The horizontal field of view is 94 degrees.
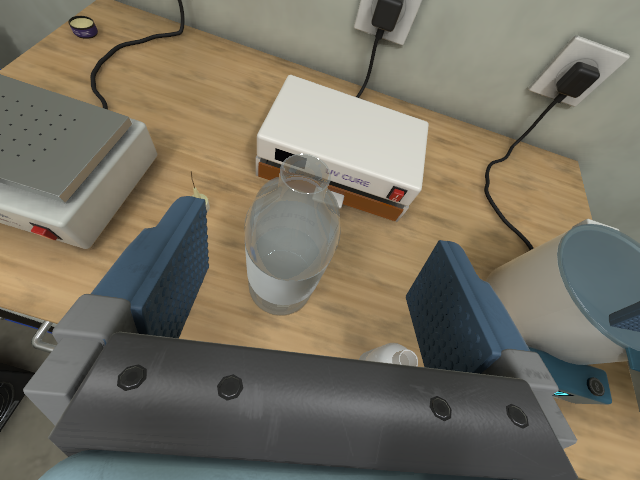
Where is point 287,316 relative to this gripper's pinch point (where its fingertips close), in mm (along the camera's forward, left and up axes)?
(204, 36, -80)

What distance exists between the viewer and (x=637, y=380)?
1.215 meters

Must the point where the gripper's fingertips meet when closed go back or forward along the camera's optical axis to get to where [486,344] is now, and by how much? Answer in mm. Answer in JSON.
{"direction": "back", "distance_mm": 43}

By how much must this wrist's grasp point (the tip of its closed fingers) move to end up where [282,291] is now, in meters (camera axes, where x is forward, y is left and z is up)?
(0.121, 0.031, -0.037)

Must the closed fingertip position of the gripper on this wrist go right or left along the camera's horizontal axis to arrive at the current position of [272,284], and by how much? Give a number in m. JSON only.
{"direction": "left", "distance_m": 0.038}

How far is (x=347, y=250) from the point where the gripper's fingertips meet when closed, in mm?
260

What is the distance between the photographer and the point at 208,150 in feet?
1.377

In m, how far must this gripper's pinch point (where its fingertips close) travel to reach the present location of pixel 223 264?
0.246

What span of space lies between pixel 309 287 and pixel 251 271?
0.052 meters

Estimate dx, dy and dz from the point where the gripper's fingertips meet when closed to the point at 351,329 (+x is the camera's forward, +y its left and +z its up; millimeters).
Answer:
(211, -37, -97)

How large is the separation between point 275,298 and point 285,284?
0.043m

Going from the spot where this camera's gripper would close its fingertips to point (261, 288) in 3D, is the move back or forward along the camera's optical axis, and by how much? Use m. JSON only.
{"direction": "forward", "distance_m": 0.134}

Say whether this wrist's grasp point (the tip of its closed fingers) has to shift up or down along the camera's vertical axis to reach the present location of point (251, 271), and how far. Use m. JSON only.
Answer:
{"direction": "down", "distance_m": 0.021}

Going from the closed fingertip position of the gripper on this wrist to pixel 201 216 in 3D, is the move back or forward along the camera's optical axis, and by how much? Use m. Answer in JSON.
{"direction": "back", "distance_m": 0.022}

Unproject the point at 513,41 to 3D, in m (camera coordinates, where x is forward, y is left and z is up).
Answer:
(0.440, -0.286, 0.293)

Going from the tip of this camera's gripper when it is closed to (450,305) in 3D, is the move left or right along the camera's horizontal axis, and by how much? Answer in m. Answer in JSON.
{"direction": "right", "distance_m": 0.048}

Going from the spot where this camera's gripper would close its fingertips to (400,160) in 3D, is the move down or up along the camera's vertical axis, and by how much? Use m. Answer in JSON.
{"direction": "up", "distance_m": 0.106}

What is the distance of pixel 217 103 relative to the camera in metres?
0.464

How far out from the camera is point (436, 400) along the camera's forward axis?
6.3 centimetres

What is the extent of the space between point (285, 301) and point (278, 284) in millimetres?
47
